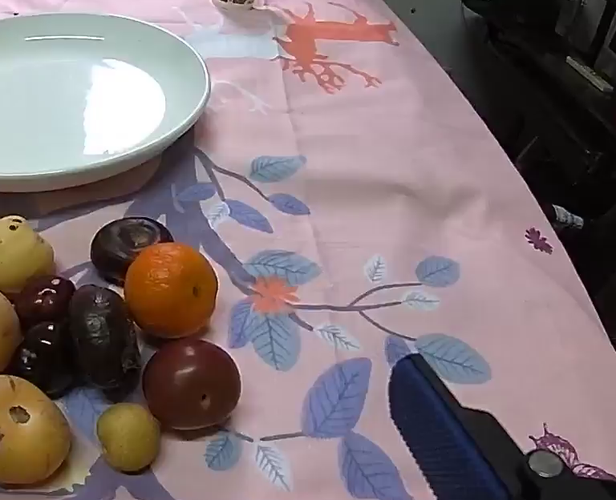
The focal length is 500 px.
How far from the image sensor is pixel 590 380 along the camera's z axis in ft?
0.889

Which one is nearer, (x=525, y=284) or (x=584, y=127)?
(x=525, y=284)

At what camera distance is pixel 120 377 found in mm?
187

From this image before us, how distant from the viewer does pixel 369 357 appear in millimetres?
250

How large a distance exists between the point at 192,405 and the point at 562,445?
0.660 feet

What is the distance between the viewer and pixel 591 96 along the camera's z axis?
0.921m

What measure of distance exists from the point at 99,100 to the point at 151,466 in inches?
11.09

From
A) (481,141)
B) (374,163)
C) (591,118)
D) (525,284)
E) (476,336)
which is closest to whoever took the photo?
(476,336)

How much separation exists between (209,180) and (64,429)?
196 millimetres

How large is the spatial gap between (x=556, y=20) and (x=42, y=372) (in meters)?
1.381

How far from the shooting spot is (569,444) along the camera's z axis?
0.235 m

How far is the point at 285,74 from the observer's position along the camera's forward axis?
44.4cm

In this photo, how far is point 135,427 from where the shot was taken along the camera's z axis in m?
0.177

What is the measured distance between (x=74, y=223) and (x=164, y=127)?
10.4 cm

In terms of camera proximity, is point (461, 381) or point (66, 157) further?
point (66, 157)

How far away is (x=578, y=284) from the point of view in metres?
0.335

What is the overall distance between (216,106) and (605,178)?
85.4cm

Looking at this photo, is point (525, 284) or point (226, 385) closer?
point (226, 385)

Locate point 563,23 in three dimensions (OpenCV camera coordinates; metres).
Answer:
(0.812, -0.639, 1.234)

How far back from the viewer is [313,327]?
257 millimetres

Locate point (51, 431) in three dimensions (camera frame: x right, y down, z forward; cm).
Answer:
(-9.3, 7.1, 16.0)

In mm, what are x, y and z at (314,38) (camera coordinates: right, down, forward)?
(15, -229, 509)

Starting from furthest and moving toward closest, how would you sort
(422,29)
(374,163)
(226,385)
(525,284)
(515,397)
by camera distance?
(422,29) → (374,163) → (525,284) → (515,397) → (226,385)
